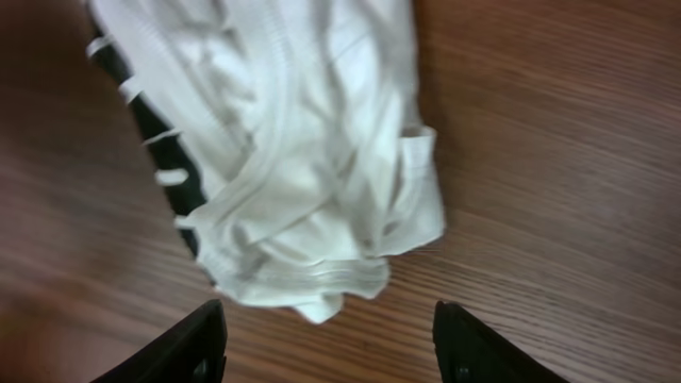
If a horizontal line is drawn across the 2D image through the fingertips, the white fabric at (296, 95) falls above it.
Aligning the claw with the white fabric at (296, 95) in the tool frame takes 0.8 inches to the left and 1.7 inches up.
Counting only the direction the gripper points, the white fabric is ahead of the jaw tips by 4.0 inches.
